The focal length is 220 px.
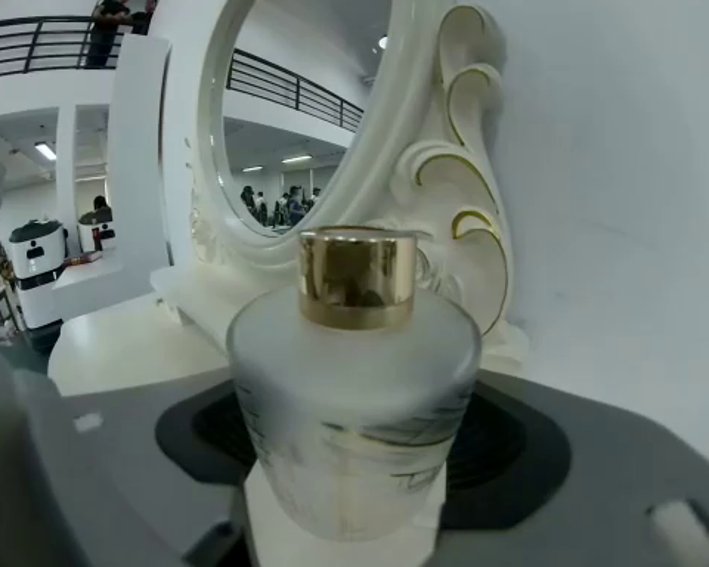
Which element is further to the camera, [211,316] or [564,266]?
[211,316]

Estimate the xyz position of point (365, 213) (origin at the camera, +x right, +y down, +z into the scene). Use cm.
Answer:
(1.1, -6.9, 21.2)

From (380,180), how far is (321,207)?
0.073 metres

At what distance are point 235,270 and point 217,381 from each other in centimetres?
37.1

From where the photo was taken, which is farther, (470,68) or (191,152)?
(191,152)

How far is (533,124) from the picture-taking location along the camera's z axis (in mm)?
122

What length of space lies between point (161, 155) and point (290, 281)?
1155 millimetres

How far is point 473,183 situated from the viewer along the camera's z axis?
6.05 inches

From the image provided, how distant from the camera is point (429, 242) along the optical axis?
0.184 m

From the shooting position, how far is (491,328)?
0.576ft

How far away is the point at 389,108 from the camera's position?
0.524 feet

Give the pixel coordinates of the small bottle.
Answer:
(355, 396)

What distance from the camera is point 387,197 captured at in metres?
0.197

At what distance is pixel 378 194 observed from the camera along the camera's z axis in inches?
7.78

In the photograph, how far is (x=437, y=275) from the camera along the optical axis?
181mm

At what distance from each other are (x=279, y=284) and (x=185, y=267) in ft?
1.192

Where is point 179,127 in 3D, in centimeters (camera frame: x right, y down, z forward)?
(-58.1, -49.5, 51.8)
